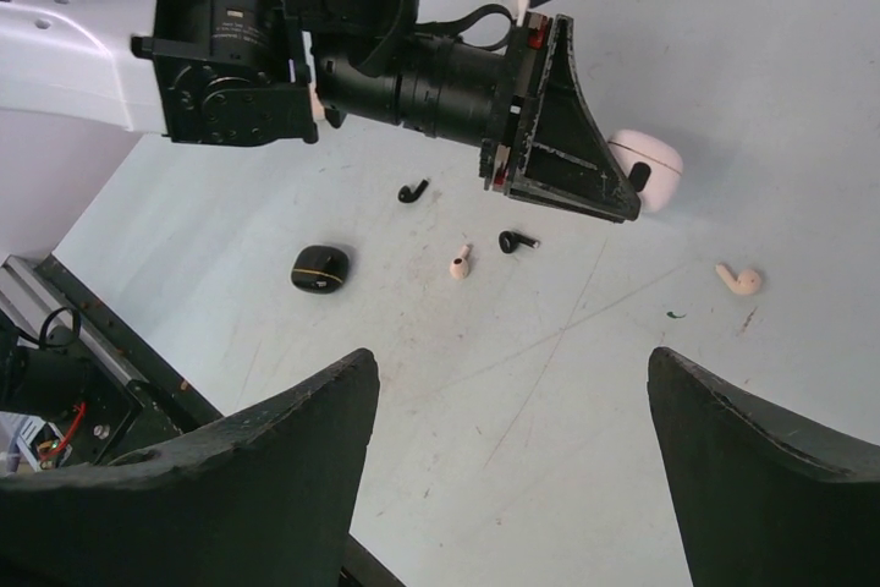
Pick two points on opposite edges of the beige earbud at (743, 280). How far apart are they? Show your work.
True size ≈ 2.5 cm
Edge pixels: (722, 277), (761, 284)
Size in the image = √((761 − 722)² + (284 − 277)²) = 40 px
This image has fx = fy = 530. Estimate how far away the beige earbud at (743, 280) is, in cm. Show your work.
Depth = focal length × true size / size in the image = 530 × 2.5 / 40 = 33.1 cm
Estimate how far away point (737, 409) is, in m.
0.10
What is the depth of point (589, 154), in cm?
31.4
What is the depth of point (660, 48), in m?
0.45
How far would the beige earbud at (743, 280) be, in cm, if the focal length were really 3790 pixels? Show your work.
Depth = focal length × true size / size in the image = 3790 × 2.5 / 40 = 236.9 cm
